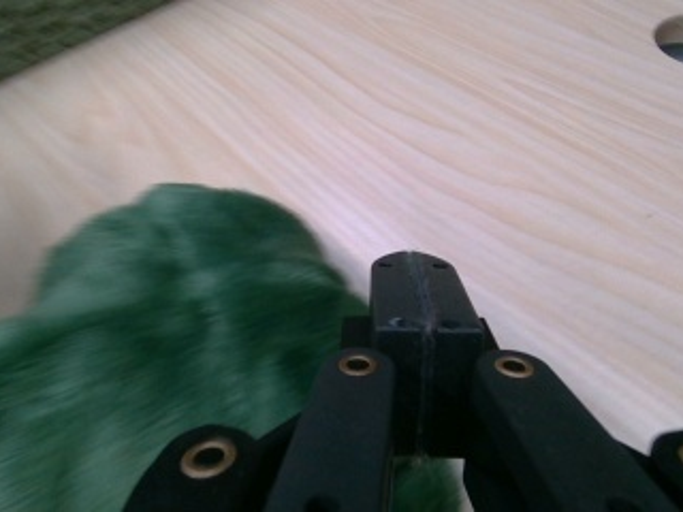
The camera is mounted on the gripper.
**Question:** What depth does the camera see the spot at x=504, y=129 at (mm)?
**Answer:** 227 millimetres.

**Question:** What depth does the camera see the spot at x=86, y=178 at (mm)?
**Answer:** 248 millimetres.

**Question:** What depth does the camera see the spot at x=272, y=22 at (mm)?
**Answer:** 304 millimetres.

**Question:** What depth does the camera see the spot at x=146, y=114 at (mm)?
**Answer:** 269 millimetres.

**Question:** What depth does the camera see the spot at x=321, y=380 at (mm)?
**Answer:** 67 millimetres.

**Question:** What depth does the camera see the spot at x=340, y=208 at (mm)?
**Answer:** 214 millimetres.

